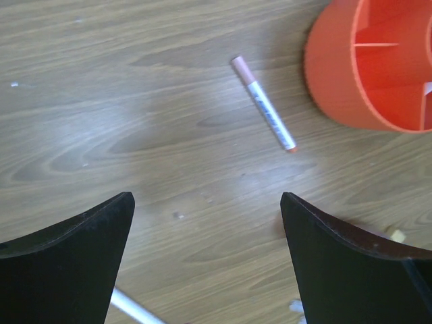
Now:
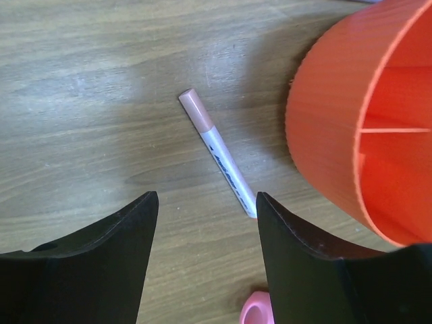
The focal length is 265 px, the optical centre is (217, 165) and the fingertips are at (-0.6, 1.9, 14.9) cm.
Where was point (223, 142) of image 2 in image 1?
[263, 91]
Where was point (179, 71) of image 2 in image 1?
[230, 45]
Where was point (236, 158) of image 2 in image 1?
[273, 104]
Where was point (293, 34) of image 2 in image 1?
[302, 15]
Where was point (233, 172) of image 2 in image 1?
[272, 113]
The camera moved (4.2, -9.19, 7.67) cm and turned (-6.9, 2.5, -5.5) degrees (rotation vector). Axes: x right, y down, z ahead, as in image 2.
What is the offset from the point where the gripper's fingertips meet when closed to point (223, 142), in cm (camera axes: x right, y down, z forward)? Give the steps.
In image 1: (263, 91)
Lens distortion: small
Corrected for the turn = (263, 91) rotated by (6.9, -2.5, 5.5) degrees = (261, 60)
Shift in y = 60 - 142 = -82 px
Pixels from centre = 60 - 165 = -105 px
Depth = (focal length * move down - pixels from centre * move ahead) / shift = (265 * (-9.19) - (-105) * 7.67) / (-82) = (-2435.35 - (-805.35)) / (-82) = -1630 / (-82) = 19.9 cm
Right of the camera = (x - centre x) * depth / focal length = (223 - 217) * 19.9 / 265 = 0.5 cm
Down from the camera = (y - centre y) * depth / focal length = (142 - 165) * 19.9 / 265 = -1.7 cm
Offset = (right, down, depth) - fingertips = (0.5, -1.7, 19.9) - (-0.6, 1.9, 14.9) = (1.1, -3.6, 5.0) cm
Would the fingertips close on that exact spot? no
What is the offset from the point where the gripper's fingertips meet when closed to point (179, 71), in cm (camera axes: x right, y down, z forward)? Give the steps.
In image 1: (230, 45)
Lens distortion: small
Corrected for the turn = (230, 45) rotated by (6.9, -2.5, 5.5) degrees = (233, 6)
Shift in y = 6 - 71 = -65 px
Pixels from centre = 6 - 165 = -159 px
Depth = (focal length * move down - pixels from centre * move ahead) / shift = (265 * (-9.19) - (-159) * 7.67) / (-65) = (-2435.35 - (-1219.53)) / (-65) = -1215.82 / (-65) = 18.7 cm
Right of the camera = (x - centre x) * depth / focal length = (179 - 217) * 18.7 / 265 = -2.7 cm
Down from the camera = (y - centre y) * depth / focal length = (71 - 165) * 18.7 / 265 = -6.6 cm
Offset = (right, down, depth) - fingertips = (-2.7, -6.6, 18.7) - (-0.6, 1.9, 14.9) = (-2.1, -8.5, 3.8) cm
Would the fingertips close on that exact spot? no
